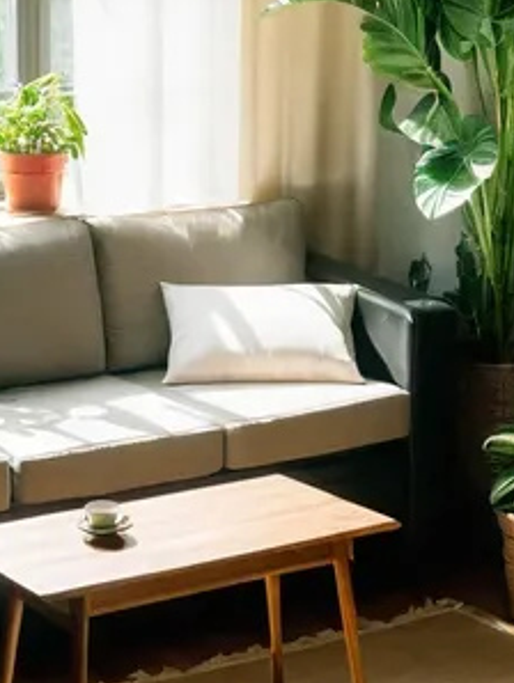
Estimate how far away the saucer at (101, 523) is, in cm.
343.6
